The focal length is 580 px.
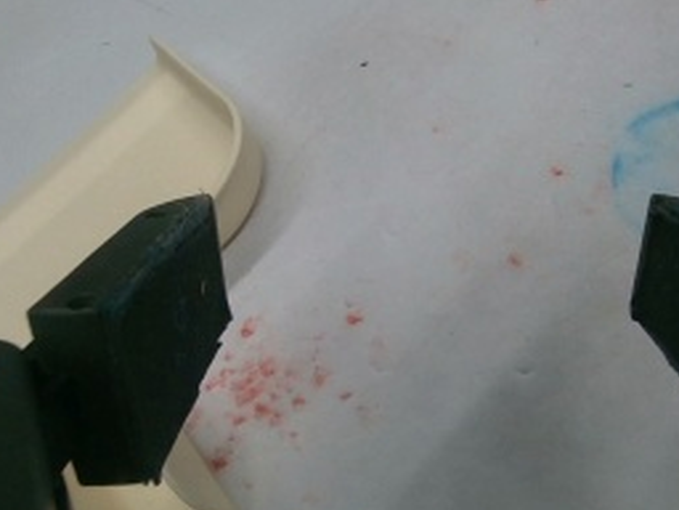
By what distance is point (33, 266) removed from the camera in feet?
0.710

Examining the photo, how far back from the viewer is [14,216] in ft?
0.770

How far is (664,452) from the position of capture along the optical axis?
0.113m

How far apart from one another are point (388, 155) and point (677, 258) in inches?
4.62

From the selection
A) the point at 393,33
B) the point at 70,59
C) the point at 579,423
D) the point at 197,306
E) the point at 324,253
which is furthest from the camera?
the point at 70,59

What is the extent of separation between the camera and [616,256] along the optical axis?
13.7 cm

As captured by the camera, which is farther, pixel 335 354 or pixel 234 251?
pixel 234 251

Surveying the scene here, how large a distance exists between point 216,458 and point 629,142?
0.139 m

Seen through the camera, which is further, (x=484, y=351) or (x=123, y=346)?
(x=484, y=351)

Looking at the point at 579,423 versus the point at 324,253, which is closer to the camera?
the point at 579,423

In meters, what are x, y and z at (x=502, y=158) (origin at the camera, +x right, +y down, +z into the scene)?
(0.047, -0.028, 0.164)

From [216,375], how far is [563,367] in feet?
0.310

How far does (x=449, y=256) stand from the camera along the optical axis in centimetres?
15.5

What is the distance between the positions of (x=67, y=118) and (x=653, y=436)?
9.92 inches

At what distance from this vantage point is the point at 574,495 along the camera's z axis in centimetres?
11.6

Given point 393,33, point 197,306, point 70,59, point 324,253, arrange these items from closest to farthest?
point 197,306
point 324,253
point 393,33
point 70,59

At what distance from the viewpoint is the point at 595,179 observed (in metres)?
0.149

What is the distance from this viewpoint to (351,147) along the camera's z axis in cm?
18.9

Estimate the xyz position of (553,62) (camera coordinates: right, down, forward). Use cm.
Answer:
(6.6, -6.0, 17.3)

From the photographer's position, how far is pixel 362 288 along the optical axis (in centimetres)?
16.1

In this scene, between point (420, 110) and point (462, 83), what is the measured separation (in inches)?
0.63

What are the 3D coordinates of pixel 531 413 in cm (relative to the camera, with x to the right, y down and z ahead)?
(4.4, 3.6, 12.7)
